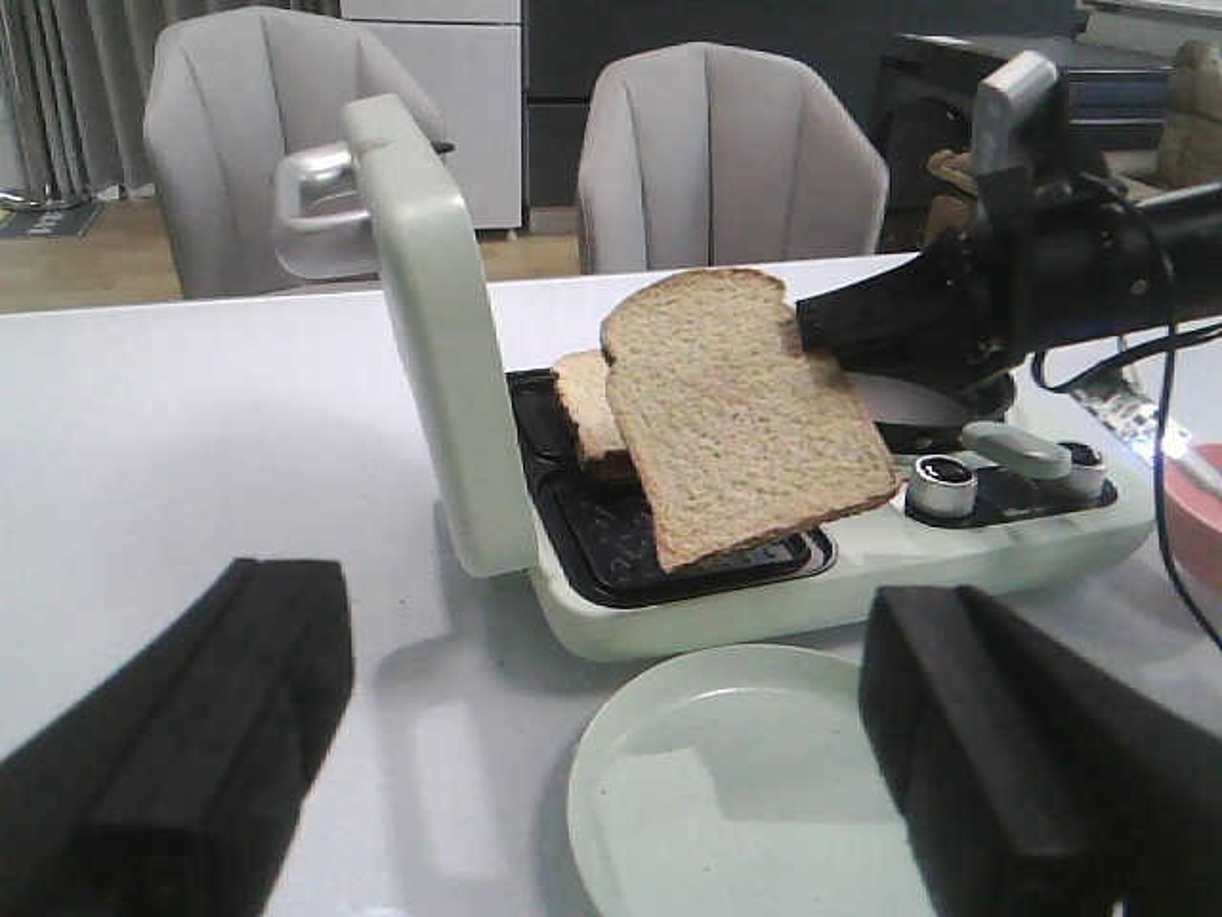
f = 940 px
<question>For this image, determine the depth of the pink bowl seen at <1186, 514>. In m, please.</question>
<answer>around 0.51 meters</answer>
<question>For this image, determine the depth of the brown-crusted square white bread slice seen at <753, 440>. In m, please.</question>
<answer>around 0.39 meters</answer>
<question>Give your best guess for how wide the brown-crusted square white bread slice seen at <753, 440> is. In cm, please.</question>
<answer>around 10 centimeters</answer>
